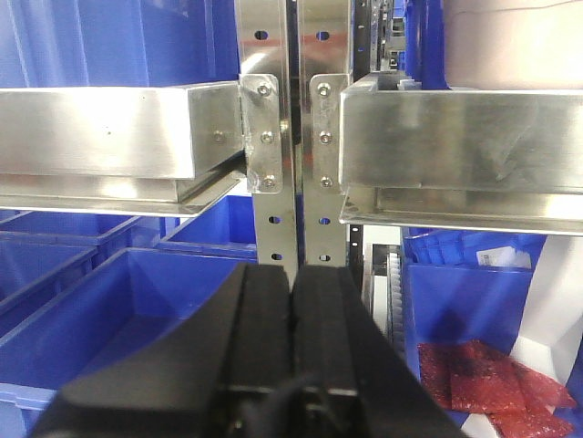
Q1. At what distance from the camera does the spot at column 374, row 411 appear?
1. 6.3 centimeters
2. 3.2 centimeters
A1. 1

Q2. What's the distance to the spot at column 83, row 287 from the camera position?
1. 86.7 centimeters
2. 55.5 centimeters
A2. 1

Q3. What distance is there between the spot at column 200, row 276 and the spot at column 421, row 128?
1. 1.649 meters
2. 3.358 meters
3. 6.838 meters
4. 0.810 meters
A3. 4

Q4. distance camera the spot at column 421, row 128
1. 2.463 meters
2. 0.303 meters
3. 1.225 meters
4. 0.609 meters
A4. 2

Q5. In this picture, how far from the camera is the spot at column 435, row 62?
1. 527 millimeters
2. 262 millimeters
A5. 1

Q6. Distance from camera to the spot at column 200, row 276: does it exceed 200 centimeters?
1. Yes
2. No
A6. 2

